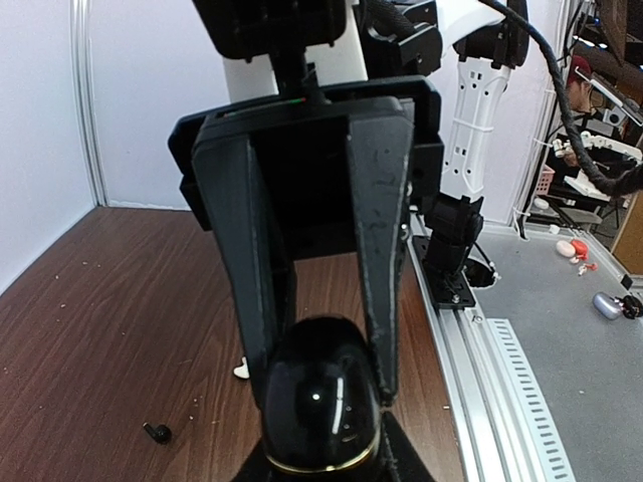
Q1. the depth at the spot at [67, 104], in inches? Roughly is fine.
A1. ~21 in

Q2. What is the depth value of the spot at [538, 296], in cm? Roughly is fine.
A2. ~51 cm

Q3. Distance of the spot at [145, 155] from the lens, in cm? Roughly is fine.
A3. ~67 cm

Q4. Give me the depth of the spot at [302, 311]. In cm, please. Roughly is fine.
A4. ~45 cm

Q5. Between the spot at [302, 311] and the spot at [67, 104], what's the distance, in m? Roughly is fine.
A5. ~0.68 m

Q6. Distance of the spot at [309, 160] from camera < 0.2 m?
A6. yes

